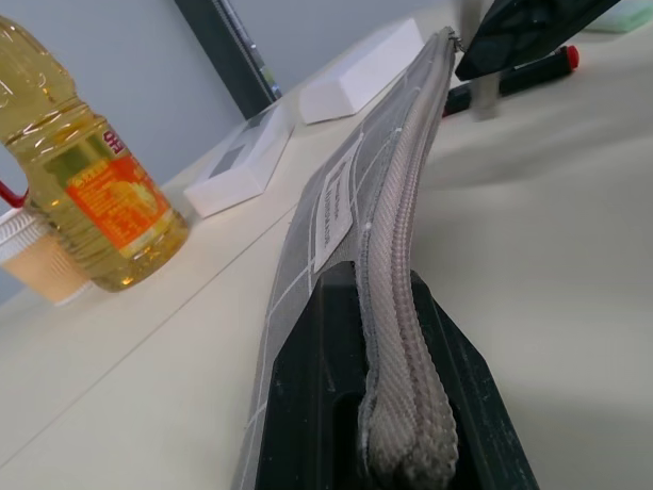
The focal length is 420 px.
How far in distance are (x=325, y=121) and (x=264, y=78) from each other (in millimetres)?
603

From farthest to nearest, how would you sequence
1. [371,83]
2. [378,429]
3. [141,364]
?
[371,83] → [141,364] → [378,429]

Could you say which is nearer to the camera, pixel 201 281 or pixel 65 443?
pixel 65 443

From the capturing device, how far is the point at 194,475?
0.530 ft

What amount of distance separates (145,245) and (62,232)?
6.5 cm

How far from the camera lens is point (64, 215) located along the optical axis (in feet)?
1.091

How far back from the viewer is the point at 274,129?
46.0cm

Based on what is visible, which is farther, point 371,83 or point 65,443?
point 371,83

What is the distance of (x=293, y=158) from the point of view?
0.430m

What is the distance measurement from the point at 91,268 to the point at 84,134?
114mm

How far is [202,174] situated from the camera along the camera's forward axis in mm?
413

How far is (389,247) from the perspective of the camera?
7.3 cm

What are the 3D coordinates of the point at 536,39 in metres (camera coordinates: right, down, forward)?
(0.079, -0.077, 0.156)

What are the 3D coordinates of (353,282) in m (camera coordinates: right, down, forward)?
(0.005, 0.007, 0.074)

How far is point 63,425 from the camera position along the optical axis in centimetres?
23.9

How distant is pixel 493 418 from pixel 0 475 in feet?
0.936

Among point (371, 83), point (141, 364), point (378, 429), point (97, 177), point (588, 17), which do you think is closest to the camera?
point (378, 429)

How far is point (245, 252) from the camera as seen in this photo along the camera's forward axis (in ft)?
1.007

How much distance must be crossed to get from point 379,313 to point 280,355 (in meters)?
0.017

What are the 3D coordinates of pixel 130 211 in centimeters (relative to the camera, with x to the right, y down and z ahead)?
(-16.4, -2.8, 35.0)

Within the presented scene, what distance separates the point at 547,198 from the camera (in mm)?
186

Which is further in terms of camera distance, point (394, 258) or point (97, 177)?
point (97, 177)

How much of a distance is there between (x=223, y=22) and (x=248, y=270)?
0.832 m
